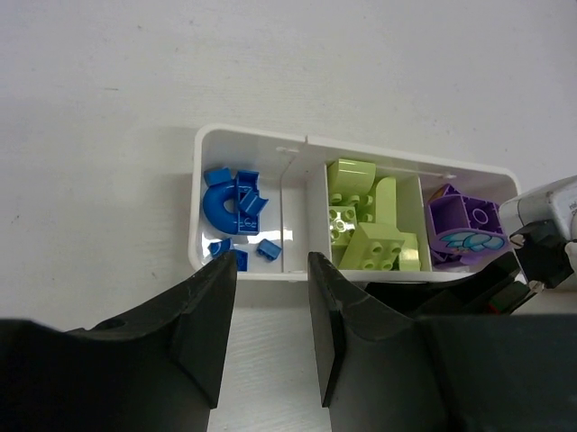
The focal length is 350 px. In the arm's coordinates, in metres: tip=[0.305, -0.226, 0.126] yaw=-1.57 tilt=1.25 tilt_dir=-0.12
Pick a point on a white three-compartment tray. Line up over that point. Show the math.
White three-compartment tray: at (252, 134)
Going straight down, the gripper lands at: (246, 281)
Error right in the picture ~ 0.000 m
Error up in the picture ~ 0.095 m
Picture right, in the arm's axes = (cos(yaw), sin(yaw)) = (cos(-1.57), sin(-1.57)) = (0.001, -1.000)
Picture up, in the arm's axes = (-sin(yaw), cos(yaw)) = (1.000, 0.001)
Move = error right * picture right + error up * picture up = 0.000 * (0.001, -1.000) + 0.095 * (1.000, 0.001) = (0.095, 0.000) m
Target = tip + move = (0.305, -0.226) + (0.095, 0.000) = (0.400, -0.226) m
Distance to move = sqrt(0.095**2 + 0.000**2) = 0.095 m
Lined up before moving (within 0.02 m)? 0.095 >= 0.02, so no
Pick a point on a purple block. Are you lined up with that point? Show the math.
Purple block: at (464, 225)
Going straight down, the gripper lands at: (246, 281)
Error right in the picture ~ 0.159 m
Error up in the picture ~ 0.048 m
Picture right, in the arm's axes = (cos(yaw), sin(yaw)) = (cos(-1.57), sin(-1.57)) = (0.001, -1.000)
Picture up, in the arm's axes = (-sin(yaw), cos(yaw)) = (1.000, 0.001)
Move = error right * picture right + error up * picture up = 0.159 * (0.001, -1.000) + 0.048 * (1.000, 0.001) = (0.048, -0.159) m
Target = tip + move = (0.305, -0.226) + (0.048, -0.159) = (0.353, -0.385) m
Distance to move = sqrt(0.048**2 + (-0.159)**2) = 0.166 m
Lined up (within 0.02 m)? 0.166 >= 0.02, so no
